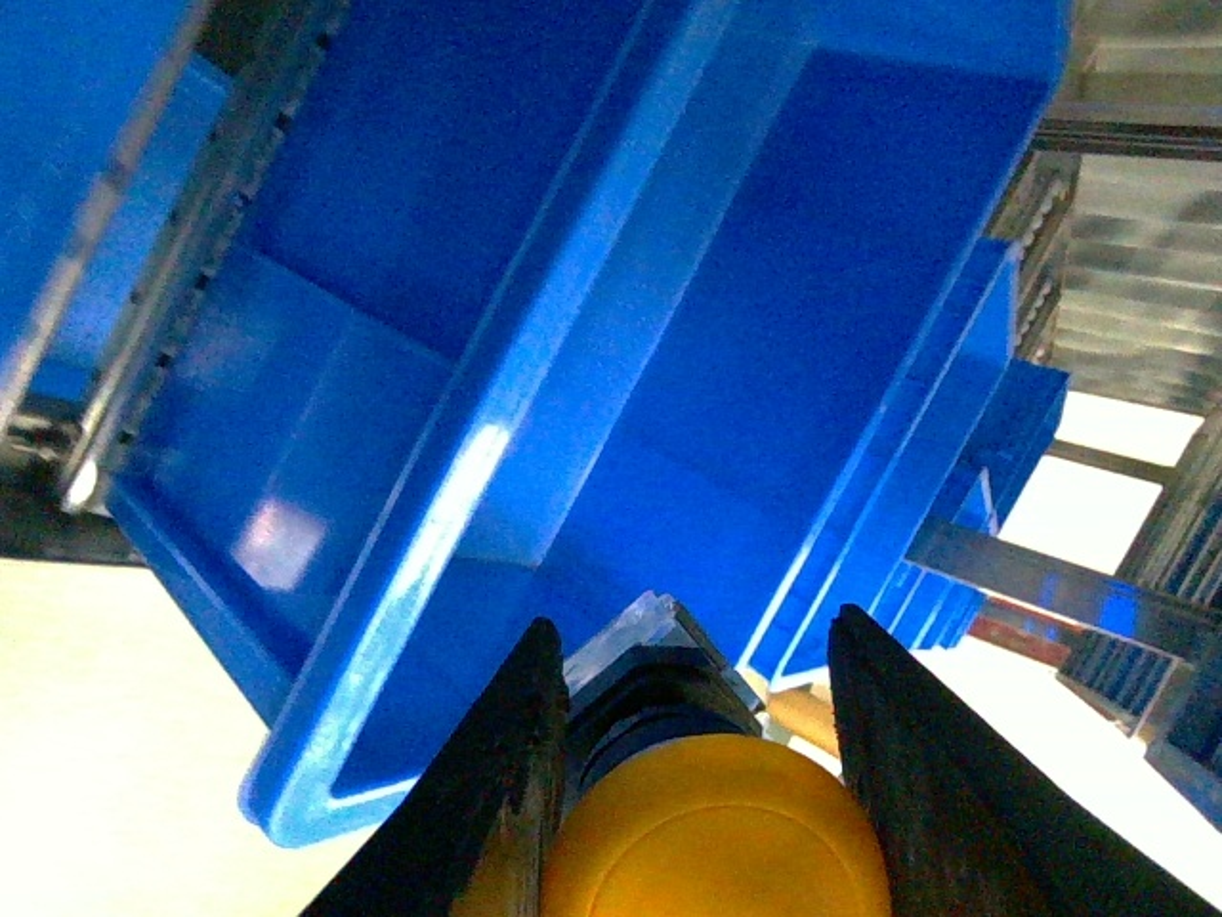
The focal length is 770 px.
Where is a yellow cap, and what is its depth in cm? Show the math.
Pixel: (707, 826)
Edge pixels: (564, 826), (869, 826)
Apparent size = 869 − 564 = 305 px
Actual size ≈ 3.1 cm
Distance from the camera = focal length × actual size ÷ apparent size = 770 × 3.1 ÷ 305 = 7.8 cm
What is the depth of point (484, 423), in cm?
19.0
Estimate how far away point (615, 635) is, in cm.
12.3
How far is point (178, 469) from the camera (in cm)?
28.9
